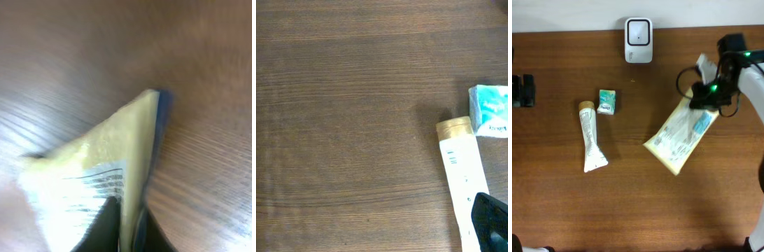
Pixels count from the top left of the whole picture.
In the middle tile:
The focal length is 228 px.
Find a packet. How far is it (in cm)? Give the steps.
Position in the image: (491, 110)
Opposite edges: (490, 85), (492, 136)
Apparent size = sqrt((492 - 490)^2 + (136 - 85)^2) = 51 px
Actual size: about 7.5 cm
Depth = focal length * actual size / apparent size = 228 * 7.5 / 51 = 33.5 cm
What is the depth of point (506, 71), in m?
0.36
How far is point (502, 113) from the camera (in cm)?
32.0
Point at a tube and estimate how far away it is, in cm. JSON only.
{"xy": [463, 183], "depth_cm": 30.3}
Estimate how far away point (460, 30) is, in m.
0.38
